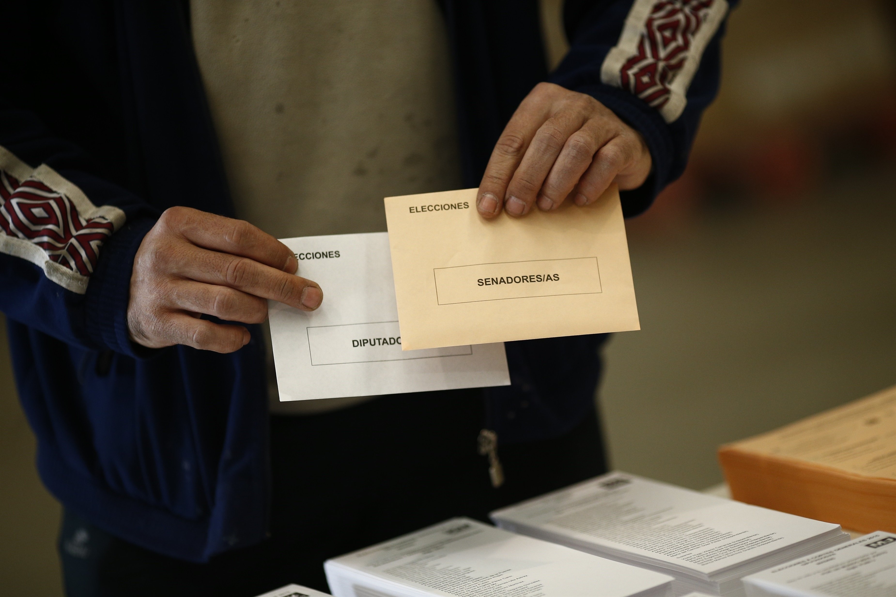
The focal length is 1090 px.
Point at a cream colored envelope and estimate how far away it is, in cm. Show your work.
Location: (507, 270)
Edge pixels: (392, 267), (631, 276)
Span in the image = sqrt((631 - 392)^2 + (276 - 267)^2) = 239 px
Real span: about 15.8 cm
Distance from the camera = focal length * real span / span in the image = 1090 * 15.8 / 239 = 72.1 cm
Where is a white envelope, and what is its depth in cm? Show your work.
Location: (363, 330)
Edge pixels: (270, 302), (508, 384)
Span in the image = sqrt((508 - 270)^2 + (384 - 302)^2) = 252 px
Real span: about 16.9 cm
Distance from the camera = focal length * real span / span in the image = 1090 * 16.9 / 252 = 73.1 cm
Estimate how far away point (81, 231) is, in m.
0.736
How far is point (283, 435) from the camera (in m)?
0.895
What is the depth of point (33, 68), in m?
0.841
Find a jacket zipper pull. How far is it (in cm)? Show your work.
Location: (492, 455)
Edge pixels: (485, 429), (499, 486)
Span in the image = sqrt((499 - 485)^2 + (486 - 429)^2) = 59 px
Real span: about 5.0 cm
Distance from the camera = focal length * real span / span in the image = 1090 * 5.0 / 59 = 92.4 cm
